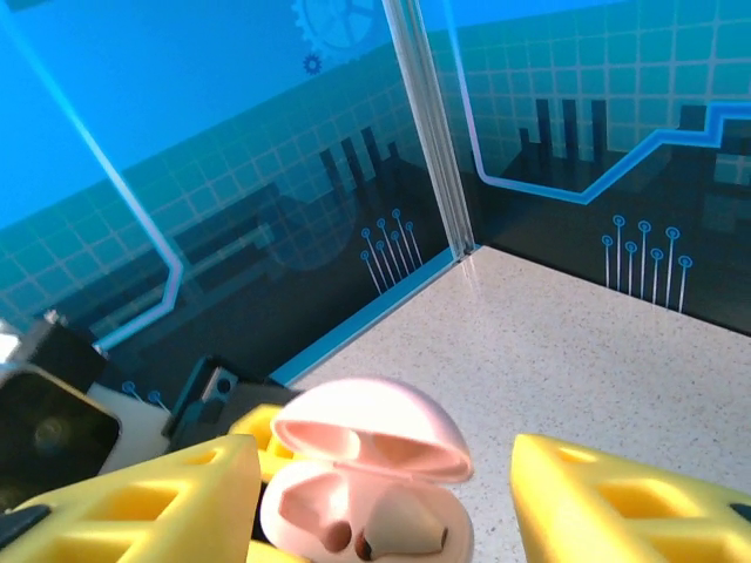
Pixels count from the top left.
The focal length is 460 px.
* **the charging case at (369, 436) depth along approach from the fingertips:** 11 mm
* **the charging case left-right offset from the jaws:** Left by 3 mm
